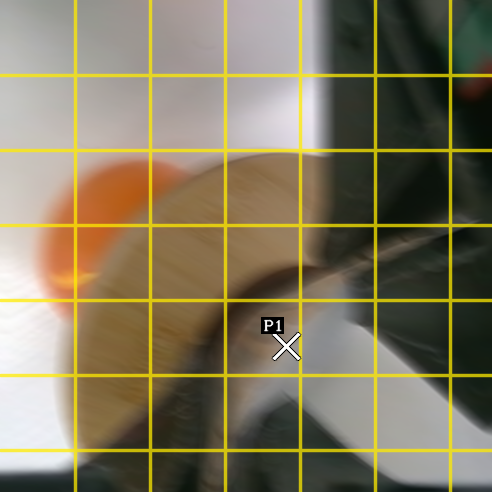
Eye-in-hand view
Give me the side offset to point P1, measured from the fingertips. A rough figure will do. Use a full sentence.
The TCP must translate sideways to align with point P1, by 0.01 meters to the right.
